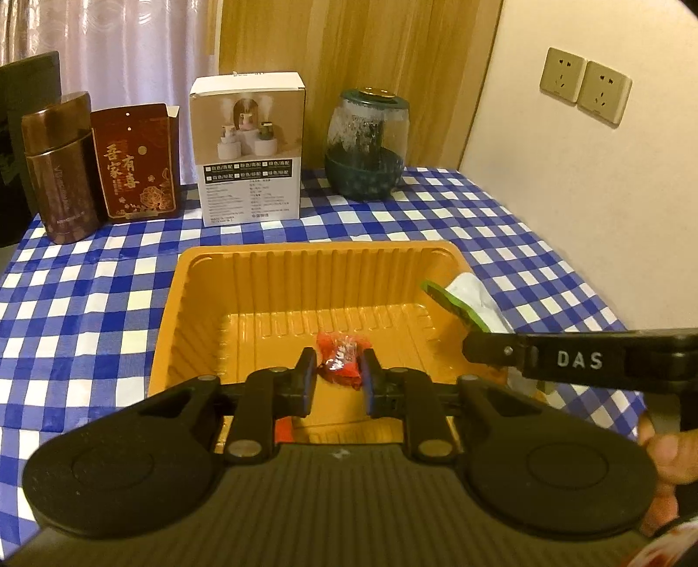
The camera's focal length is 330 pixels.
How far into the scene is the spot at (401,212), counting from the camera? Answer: 0.493m
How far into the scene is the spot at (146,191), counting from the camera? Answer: 0.370m
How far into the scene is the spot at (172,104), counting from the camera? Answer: 1.025m
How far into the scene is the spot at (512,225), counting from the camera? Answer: 0.524m
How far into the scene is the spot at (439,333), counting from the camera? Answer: 0.317m
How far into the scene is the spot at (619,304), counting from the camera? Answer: 0.371m
